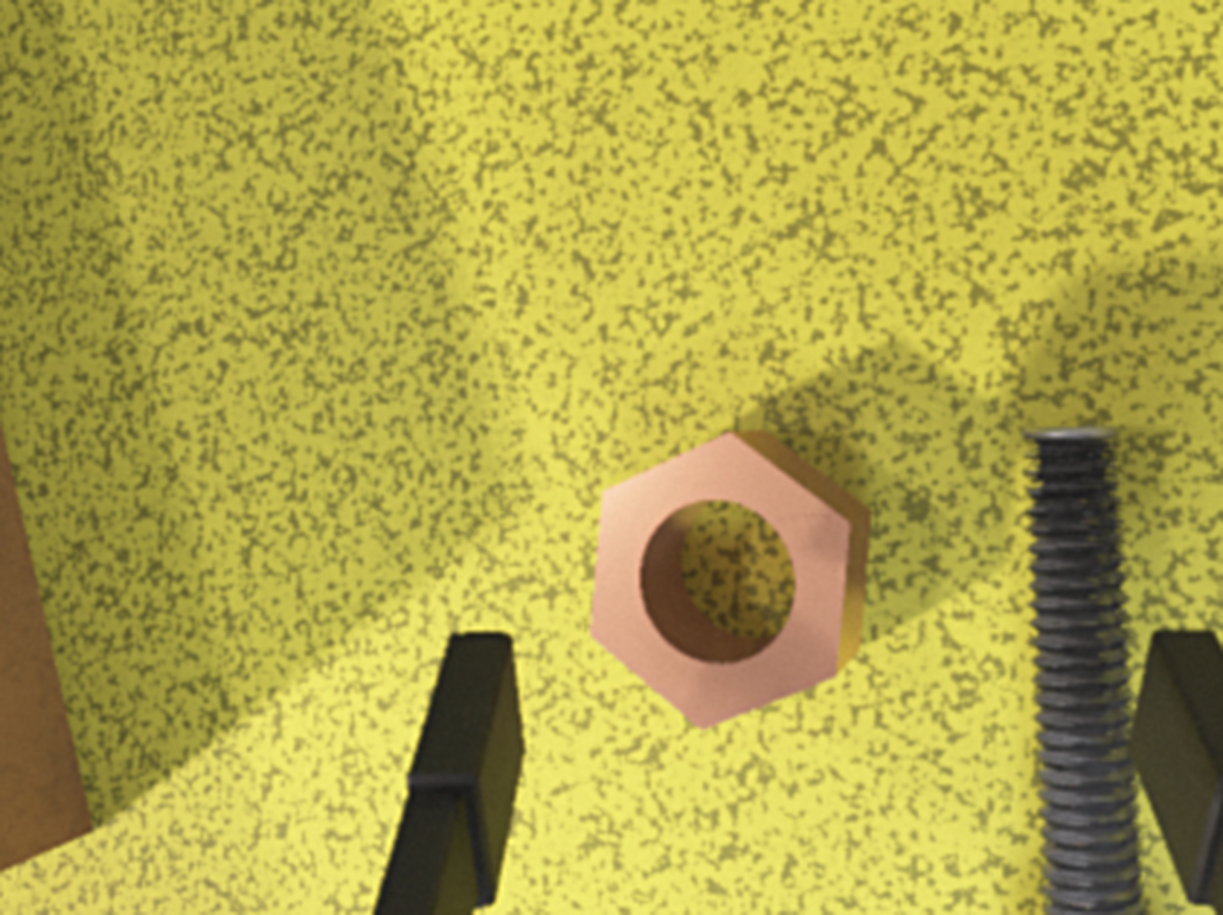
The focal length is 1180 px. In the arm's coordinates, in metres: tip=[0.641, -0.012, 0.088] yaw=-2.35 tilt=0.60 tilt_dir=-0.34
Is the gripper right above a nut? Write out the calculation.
Nut: pixel (660, 599)
Going straight down, the gripper lands at: (884, 624)
Error right in the image ≈ -0.028 m
Error up in the image ≈ 0.004 m
Image right, in the arm's axes = (cos(yaw), sin(yaw)) = (cos(-2.35), sin(-2.35)) = (-0.703, -0.711)
Image up, in the arm's axes = (-sin(yaw), cos(yaw)) = (0.711, -0.703)
Move = error right × image right + error up × image up = -0.028 × (-0.703, -0.711) + 0.004 × (0.711, -0.703) = (0.023, 0.017) m
New position = tip + move = (0.641, -0.012) + (0.023, 0.017) = (0.664, 0.005) m
Length of the move = √(0.023² + 0.017²) = 0.029 m
Lined up (within 0.02 m)? 0.029 ≥ 0.02, so no
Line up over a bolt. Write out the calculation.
Bolt: pixel (1085, 753)
Going straight down, the gripper lands at: (884, 624)
Error right in the image ≈ 0.025 m
Error up in the image ≈ -0.011 m
Image right, in the arm's axes = (cos(yaw), sin(yaw)) = (cos(-2.35), sin(-2.35)) = (-0.703, -0.711)
Image up, in the arm's axes = (-sin(yaw), cos(yaw)) = (0.711, -0.703)
Move = error right × image right + error up × image up = 0.025 × (-0.703, -0.711) + (-0.011) × (0.711, -0.703) = (-0.025, -0.010) m
New position = tip + move = (0.641, -0.012) + (-0.025, -0.010) = (0.616, -0.022) m
Length of the move = √((-0.025)² + (-0.010)²) = 0.027 m
Lined up to begin with (within 0.02 m)? 0.027 ≥ 0.02, so no
